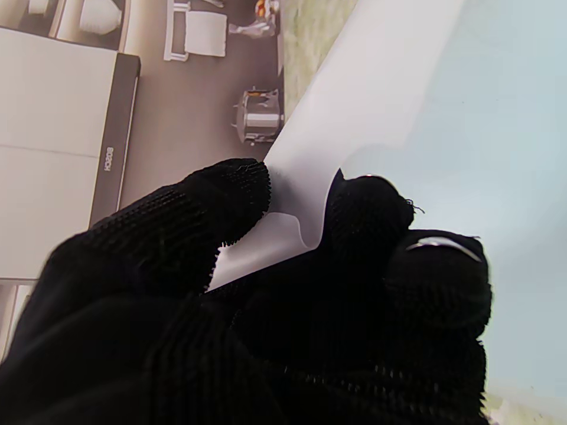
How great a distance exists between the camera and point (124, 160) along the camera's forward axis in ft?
1.949

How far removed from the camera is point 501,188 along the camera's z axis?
6.77 inches

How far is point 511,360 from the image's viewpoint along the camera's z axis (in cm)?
15.8

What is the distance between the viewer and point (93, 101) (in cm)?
58.9

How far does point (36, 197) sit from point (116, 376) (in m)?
0.643

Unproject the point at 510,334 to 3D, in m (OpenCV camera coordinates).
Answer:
(0.104, 0.056, 0.160)

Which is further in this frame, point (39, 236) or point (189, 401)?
point (39, 236)

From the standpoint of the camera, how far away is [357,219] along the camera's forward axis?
0.089 m

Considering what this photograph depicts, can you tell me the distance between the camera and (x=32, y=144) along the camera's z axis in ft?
1.780

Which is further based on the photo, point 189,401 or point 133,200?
point 133,200

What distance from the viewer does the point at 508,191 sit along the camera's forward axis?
0.168 m

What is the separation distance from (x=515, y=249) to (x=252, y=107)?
58.1 cm

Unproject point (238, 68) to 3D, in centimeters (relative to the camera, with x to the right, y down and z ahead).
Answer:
(-10.0, -31.7, 70.3)

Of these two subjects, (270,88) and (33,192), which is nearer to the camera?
(33,192)

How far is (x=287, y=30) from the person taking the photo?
604 millimetres

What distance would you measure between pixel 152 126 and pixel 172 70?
13.2 cm

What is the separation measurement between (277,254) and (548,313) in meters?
0.121

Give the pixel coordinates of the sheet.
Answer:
(347, 106)
